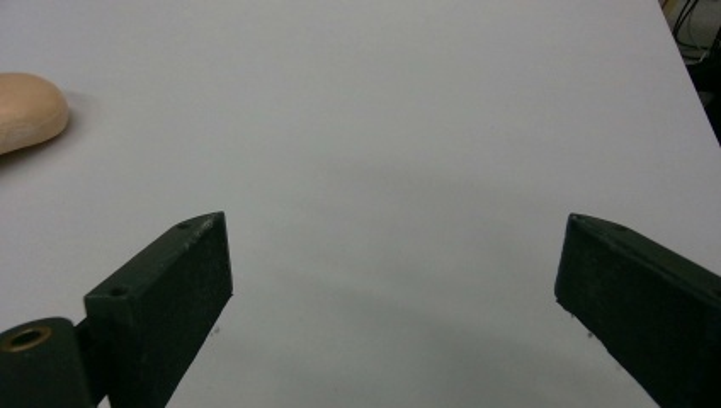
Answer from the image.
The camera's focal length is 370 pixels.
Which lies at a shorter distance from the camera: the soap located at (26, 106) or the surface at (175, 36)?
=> The closer one is the soap located at (26, 106).
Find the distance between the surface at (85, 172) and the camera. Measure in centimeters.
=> The camera is 17.9 cm from the surface at (85, 172).
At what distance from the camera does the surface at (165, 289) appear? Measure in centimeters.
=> Depth: 6.5 cm.
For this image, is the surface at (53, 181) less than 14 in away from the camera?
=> yes
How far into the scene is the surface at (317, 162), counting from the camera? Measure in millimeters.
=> Around 181 mm.
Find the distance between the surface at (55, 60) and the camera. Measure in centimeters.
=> It's about 24.1 cm away.
